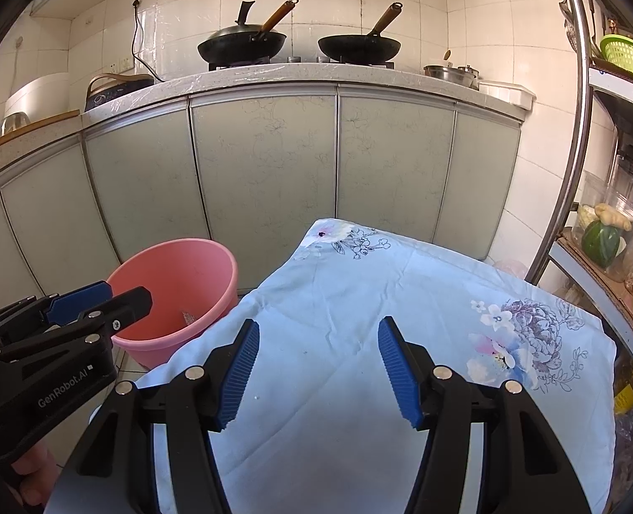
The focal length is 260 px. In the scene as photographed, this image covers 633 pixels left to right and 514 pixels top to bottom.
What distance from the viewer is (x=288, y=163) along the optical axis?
68.4 centimetres

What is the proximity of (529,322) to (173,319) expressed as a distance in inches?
23.18

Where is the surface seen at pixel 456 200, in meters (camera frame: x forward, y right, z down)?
(0.848, 0.525, -0.212)

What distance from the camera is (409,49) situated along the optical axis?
0.940 meters

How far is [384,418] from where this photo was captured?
0.186 meters

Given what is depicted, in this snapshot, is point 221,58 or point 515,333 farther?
point 221,58

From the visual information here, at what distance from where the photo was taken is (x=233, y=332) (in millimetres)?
256

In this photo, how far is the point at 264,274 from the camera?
2.925 ft

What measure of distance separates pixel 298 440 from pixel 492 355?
22.2 centimetres

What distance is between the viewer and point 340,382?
0.217m

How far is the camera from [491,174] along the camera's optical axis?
0.803 metres

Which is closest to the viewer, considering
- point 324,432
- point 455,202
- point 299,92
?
point 324,432

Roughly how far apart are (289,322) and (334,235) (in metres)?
0.175

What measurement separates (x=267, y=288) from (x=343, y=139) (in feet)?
1.747

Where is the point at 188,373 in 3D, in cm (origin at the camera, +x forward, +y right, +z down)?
(7.5, -4.4, 4.0)

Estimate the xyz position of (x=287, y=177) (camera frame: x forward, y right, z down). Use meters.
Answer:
(0.707, -0.082, -0.227)

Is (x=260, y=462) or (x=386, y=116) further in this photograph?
(x=386, y=116)

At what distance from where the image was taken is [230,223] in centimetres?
75.6

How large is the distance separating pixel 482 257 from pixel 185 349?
4.152 feet

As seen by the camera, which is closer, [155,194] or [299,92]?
[299,92]

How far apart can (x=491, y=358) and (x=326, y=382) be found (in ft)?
0.601

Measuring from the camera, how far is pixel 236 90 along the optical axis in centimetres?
53.7

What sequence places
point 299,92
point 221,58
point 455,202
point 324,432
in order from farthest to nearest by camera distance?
point 455,202 → point 221,58 → point 299,92 → point 324,432
